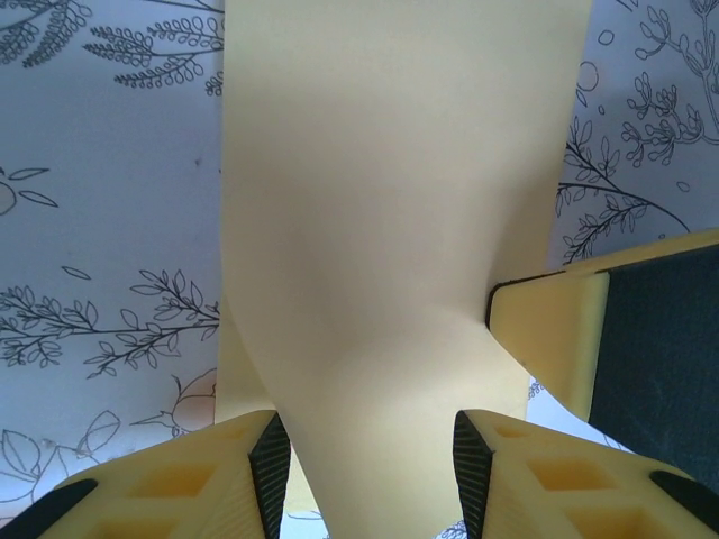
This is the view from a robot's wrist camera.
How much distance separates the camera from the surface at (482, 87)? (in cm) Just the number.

12.4

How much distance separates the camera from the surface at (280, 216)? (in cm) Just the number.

11.0

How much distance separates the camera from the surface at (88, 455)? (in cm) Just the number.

10.2

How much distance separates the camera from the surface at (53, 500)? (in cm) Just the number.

5.9

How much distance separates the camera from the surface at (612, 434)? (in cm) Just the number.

9.7

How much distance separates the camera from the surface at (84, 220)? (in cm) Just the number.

9.5

